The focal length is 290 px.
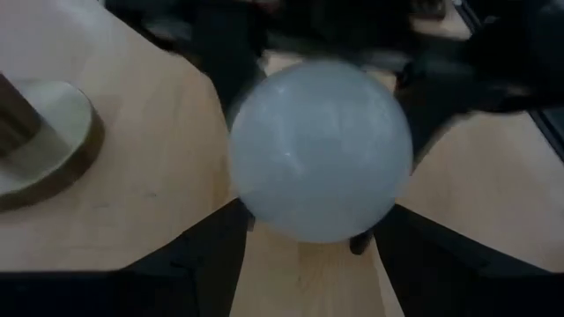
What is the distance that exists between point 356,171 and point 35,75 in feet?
0.89

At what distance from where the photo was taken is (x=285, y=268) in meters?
0.15

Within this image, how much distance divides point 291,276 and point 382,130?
105mm

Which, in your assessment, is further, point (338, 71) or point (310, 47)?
point (310, 47)

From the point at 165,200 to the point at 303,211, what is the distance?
0.396ft

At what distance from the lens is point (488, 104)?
0.11 meters

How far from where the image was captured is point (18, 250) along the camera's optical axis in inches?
5.84

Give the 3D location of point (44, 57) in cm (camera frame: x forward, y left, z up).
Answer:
(23.7, 20.1, 8.7)

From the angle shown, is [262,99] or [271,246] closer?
[262,99]

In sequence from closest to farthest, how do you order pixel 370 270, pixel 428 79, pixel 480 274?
pixel 480 274
pixel 428 79
pixel 370 270

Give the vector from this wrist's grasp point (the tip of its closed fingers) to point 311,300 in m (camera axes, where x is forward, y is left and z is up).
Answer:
(0.035, -0.004, -0.052)

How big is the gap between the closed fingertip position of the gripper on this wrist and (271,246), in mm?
60

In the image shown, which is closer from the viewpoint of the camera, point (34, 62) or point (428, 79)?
point (428, 79)

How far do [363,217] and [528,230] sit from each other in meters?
0.17

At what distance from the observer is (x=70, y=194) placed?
169 millimetres

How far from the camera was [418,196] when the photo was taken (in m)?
0.19

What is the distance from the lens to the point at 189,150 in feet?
0.64

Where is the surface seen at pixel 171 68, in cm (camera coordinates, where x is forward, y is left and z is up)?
(24.2, 9.6, 7.9)

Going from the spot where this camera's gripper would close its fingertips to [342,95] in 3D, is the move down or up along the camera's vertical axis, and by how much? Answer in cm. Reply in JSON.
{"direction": "up", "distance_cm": 3.6}

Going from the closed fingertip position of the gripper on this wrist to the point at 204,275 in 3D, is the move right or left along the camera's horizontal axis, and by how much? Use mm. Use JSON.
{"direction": "left", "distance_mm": 28}

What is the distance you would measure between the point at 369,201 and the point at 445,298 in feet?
0.09

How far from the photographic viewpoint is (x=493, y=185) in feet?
0.65

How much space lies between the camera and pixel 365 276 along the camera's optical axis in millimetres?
154

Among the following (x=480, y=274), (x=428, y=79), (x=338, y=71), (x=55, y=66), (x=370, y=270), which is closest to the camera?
(x=480, y=274)

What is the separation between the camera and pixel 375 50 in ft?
0.36

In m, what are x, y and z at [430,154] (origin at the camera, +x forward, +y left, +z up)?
(0.211, -0.108, 0.005)

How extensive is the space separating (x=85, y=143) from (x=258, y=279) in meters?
0.13
